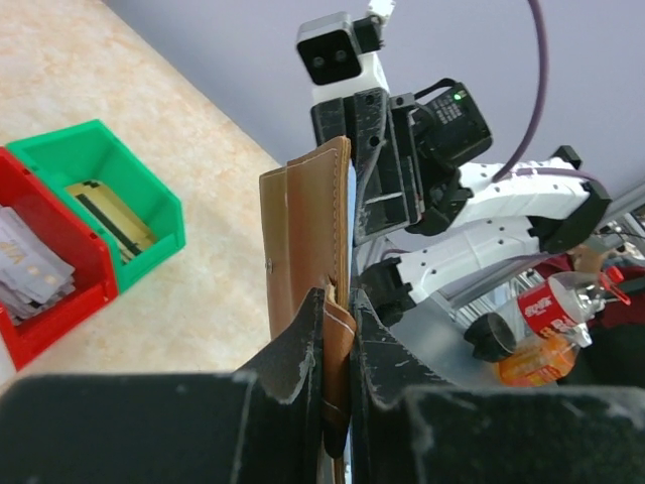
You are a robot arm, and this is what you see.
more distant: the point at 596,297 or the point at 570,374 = The point at 570,374
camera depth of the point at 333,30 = 31 cm
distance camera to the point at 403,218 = 32 cm
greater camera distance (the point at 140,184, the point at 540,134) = The point at 540,134
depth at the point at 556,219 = 55 cm
